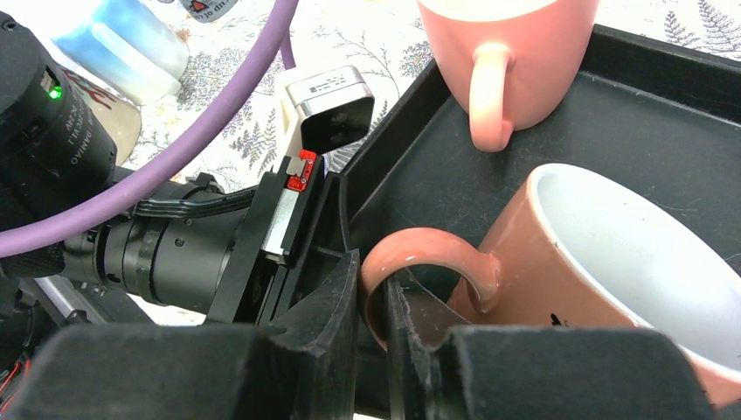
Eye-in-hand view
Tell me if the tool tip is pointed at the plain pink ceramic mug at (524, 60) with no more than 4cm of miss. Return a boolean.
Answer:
False
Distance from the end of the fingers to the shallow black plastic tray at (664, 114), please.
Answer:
Roughly 189mm.
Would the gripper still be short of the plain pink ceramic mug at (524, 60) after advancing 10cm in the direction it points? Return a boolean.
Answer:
False
